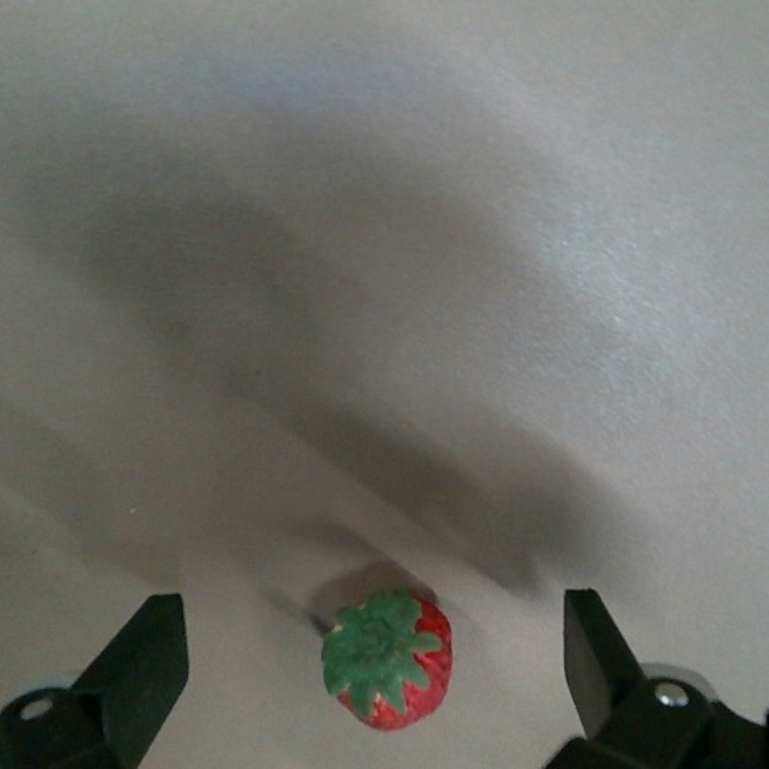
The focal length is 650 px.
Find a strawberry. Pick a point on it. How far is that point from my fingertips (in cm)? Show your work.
Where the fingertips would meet: at (376, 606), depth ≈ 16.4 cm
Strawberry: at (386, 651), depth ≈ 14.9 cm
Ahead = object depth − fingertip depth = 14.9 − 16.4 = -1.5 cm
Right of the fingertips ≈ 0.3 cm
Down from the fingertips ≈ 0.5 cm
Total distance = √(ahead² + right² + down²) = √((-1.5)² + 0.3² + 0.5²) = 1.6 cm
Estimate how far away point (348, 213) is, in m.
0.15
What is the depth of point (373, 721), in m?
0.15
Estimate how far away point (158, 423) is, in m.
0.16
